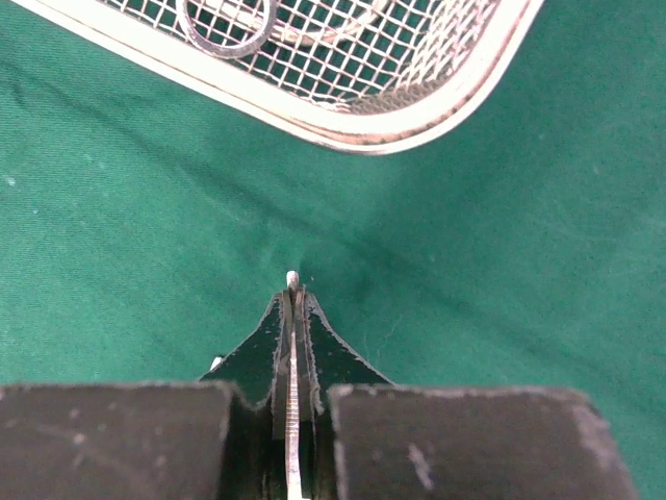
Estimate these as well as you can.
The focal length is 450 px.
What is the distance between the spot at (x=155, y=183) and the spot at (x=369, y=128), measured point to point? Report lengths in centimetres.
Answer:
Roughly 9.0 cm.
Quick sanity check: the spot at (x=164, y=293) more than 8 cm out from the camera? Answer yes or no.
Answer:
yes
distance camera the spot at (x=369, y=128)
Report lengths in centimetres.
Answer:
Depth: 8.1 cm.
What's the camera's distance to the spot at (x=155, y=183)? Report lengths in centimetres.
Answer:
It's about 14.4 cm away.
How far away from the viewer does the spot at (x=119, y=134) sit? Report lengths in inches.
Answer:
About 5.5 in.
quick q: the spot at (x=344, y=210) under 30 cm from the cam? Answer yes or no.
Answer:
yes
